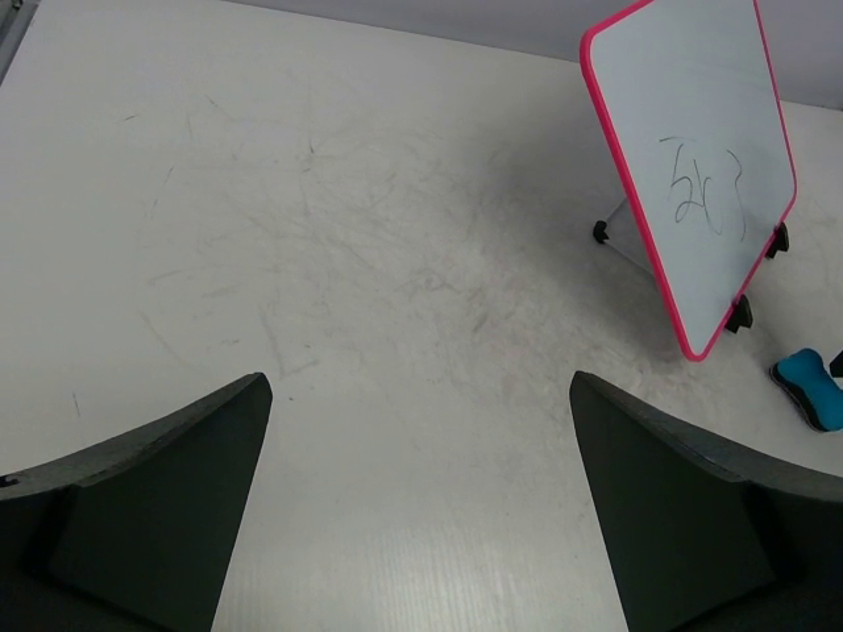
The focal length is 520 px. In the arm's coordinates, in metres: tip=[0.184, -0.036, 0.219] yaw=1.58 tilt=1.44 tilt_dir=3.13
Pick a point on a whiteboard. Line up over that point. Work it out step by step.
Whiteboard: at (677, 73)
Going straight down, the gripper lands at: (350, 523)
Error right in the picture ≈ 0.230 m
Error up in the picture ≈ 0.337 m
Picture right, in the arm's axes = (cos(yaw), sin(yaw)) = (cos(1.58), sin(1.58)) = (-0.009, 1.000)
Picture up, in the arm's axes = (-sin(yaw), cos(yaw)) = (-1.000, -0.009)
Move = error right × picture right + error up × picture up = 0.230 × (-0.009, 1.000) + 0.337 × (-1.000, -0.009) = (-0.339, 0.227) m
Goal = tip + move = (0.184, -0.036) + (-0.339, 0.227) = (-0.155, 0.191) m
Length of the move = √((-0.339)² + 0.227²) = 0.408 m
Already lined up (within 0.02 m)? 0.408 ≥ 0.02, so no
